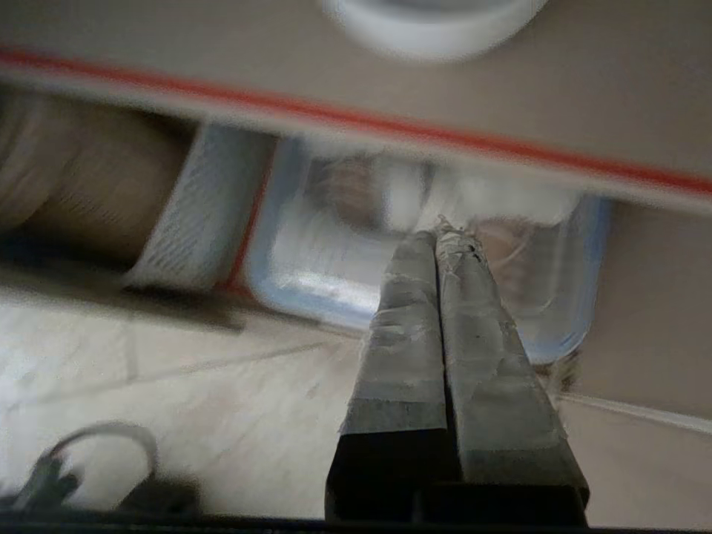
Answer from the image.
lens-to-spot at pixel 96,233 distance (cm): 45.7
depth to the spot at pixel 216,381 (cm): 72.2
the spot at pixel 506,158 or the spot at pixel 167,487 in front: spot at pixel 506,158
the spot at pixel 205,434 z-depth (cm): 70.6
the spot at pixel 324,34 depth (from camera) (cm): 25.7
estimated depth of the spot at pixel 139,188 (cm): 46.7
